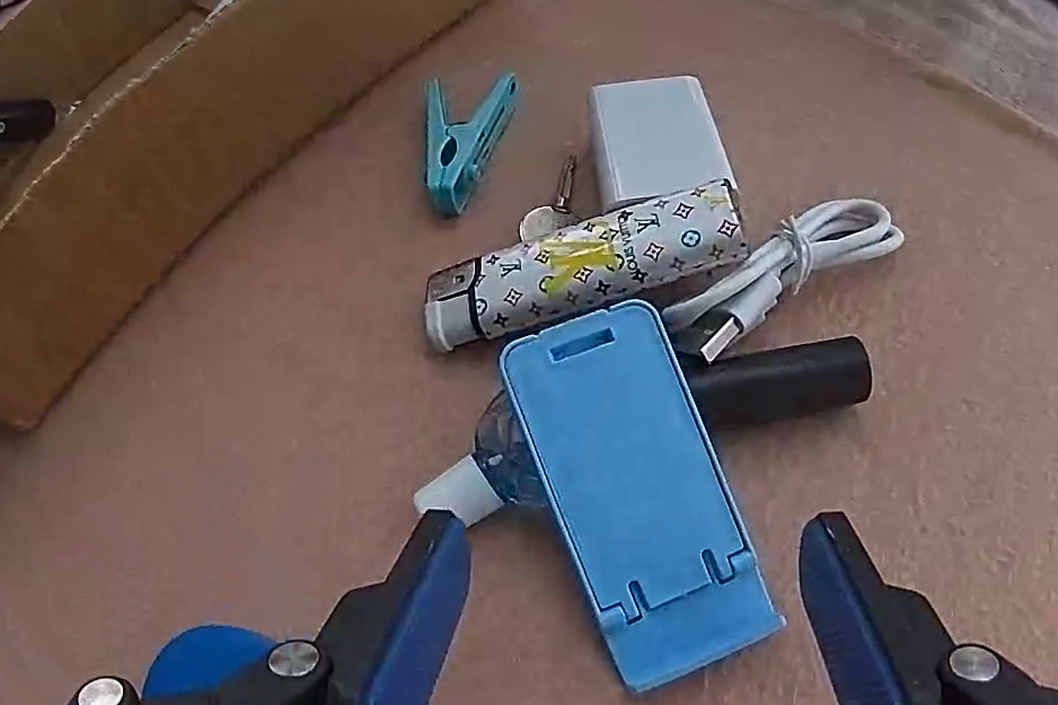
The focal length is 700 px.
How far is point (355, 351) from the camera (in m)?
0.18
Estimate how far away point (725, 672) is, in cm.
13.7
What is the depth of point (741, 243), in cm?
15.7
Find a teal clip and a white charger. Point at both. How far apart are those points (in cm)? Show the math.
Teal clip: pixel (461, 149), depth ≈ 19.6 cm
White charger: pixel (657, 143), depth ≈ 18.1 cm
Gap across the image ≈ 5.7 cm
Depth gap = 19.6 − 18.1 = 1.5 cm
Distance = √(gap across the image² + depth gap²) = √(5.7² + 1.5²) = 5.9 cm
